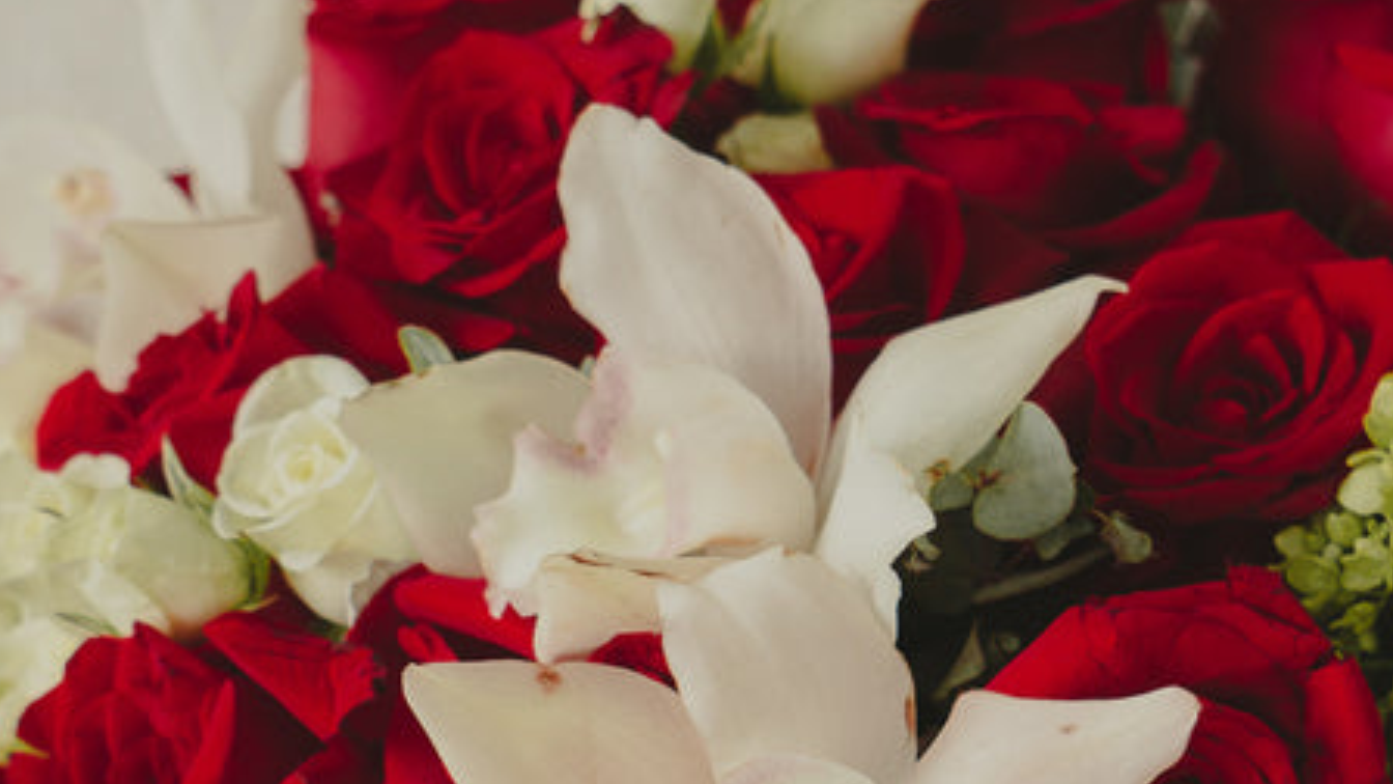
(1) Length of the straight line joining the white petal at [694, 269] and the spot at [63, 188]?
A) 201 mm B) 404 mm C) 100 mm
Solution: A) 201 mm
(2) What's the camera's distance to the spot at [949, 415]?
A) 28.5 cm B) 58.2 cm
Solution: B) 58.2 cm
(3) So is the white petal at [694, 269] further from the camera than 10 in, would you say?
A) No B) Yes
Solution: B) Yes
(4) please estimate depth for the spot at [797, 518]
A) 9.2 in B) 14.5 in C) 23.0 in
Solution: C) 23.0 in
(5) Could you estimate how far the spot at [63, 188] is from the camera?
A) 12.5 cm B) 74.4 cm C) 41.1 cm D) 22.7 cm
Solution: B) 74.4 cm
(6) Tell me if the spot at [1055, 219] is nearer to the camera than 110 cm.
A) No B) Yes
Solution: B) Yes
